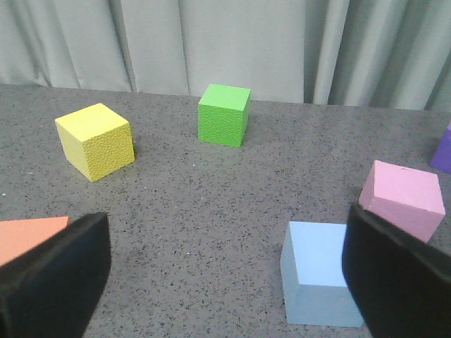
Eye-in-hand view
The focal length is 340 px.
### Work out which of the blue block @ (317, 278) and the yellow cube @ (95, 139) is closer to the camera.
blue block

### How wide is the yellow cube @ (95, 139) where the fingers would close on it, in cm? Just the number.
8.9

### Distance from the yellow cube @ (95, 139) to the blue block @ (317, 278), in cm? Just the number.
27.2

